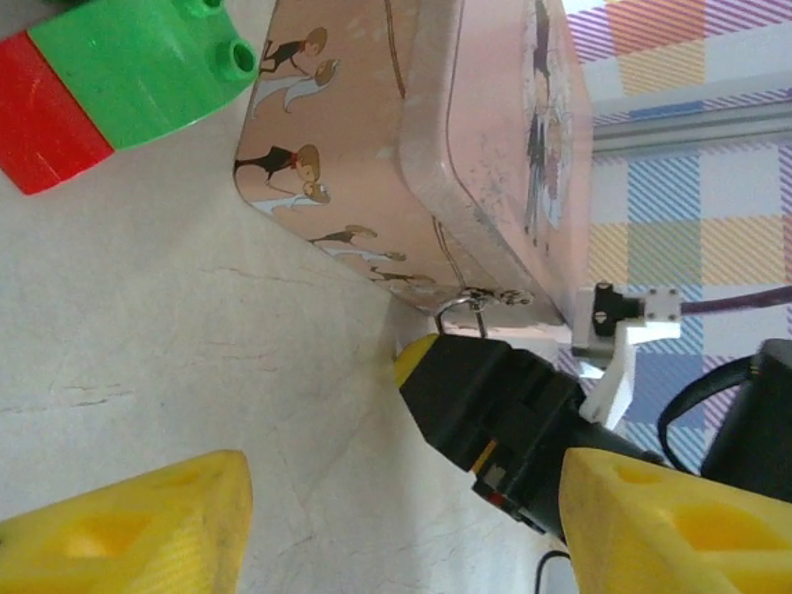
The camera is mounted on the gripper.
Q1. Does the red block seen at (25, 119) come after or before the image centre in a left-to-right scan?
A1. Before

Q2. If you had to point to where the green block seen at (151, 57) isn't, would you point right or left of centre?
A2. Right

Q3. A person faces the camera. To push the red block seen at (25, 119) toward the green block seen at (151, 57), which way should they slide it, their left or right?
A3. Left

